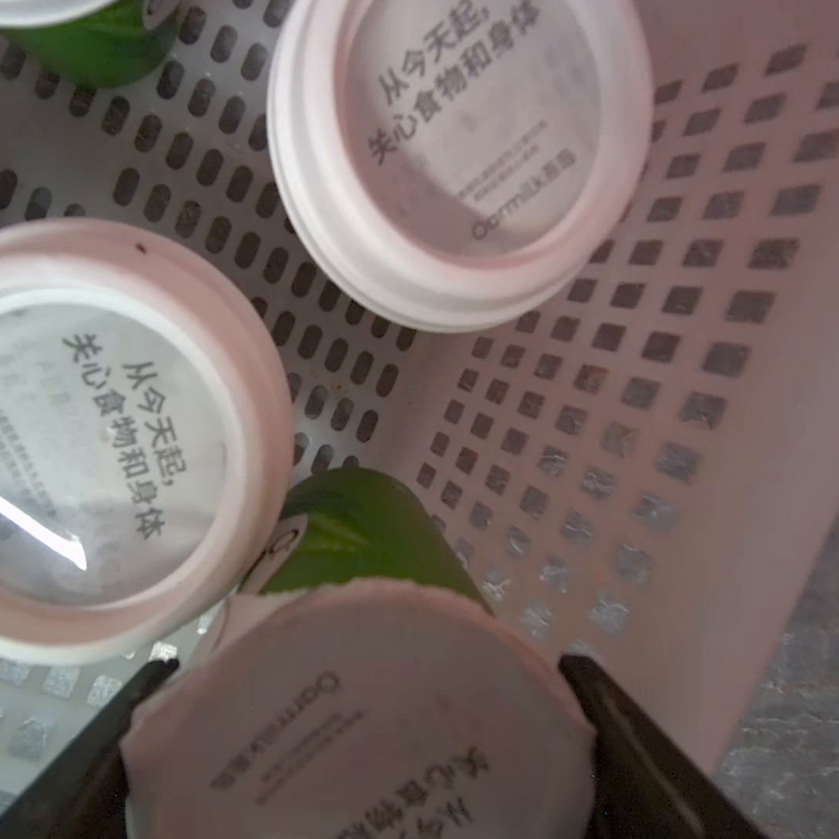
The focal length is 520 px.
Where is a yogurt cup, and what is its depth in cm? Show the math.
Location: (461, 89)
Edges: (269, 133), (647, 133)
Size in the image = 647 − 269 = 378 px
Real size ≈ 6.8 cm
Distance = focal length × real size ÷ size in the image = 520 × 6.8 ÷ 378 = 9.4 cm
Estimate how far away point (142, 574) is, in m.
0.091
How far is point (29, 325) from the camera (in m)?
0.081
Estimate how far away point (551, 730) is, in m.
0.068
